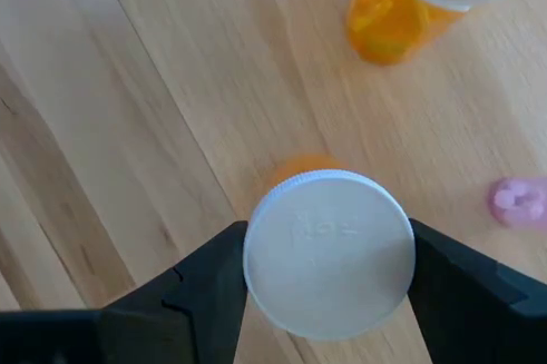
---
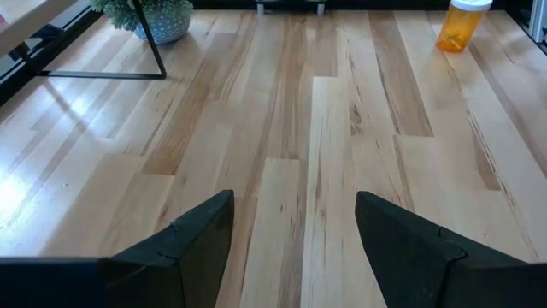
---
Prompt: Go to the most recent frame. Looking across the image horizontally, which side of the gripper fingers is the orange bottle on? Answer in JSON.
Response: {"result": "right"}

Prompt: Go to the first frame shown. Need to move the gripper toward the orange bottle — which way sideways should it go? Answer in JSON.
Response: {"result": "right"}

